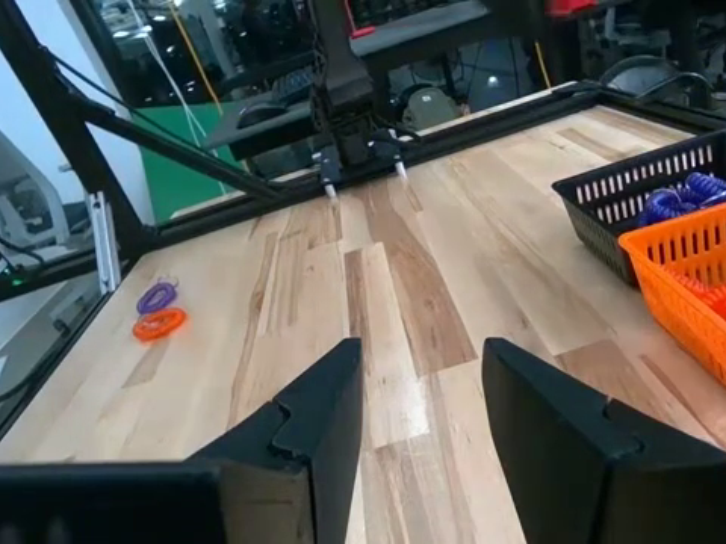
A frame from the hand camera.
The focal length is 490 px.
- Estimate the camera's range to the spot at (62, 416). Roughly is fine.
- 44 cm
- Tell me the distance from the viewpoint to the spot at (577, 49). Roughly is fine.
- 268 cm
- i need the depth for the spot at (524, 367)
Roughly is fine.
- 9 cm
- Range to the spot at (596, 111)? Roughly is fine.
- 68 cm
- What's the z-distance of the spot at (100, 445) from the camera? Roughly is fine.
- 38 cm
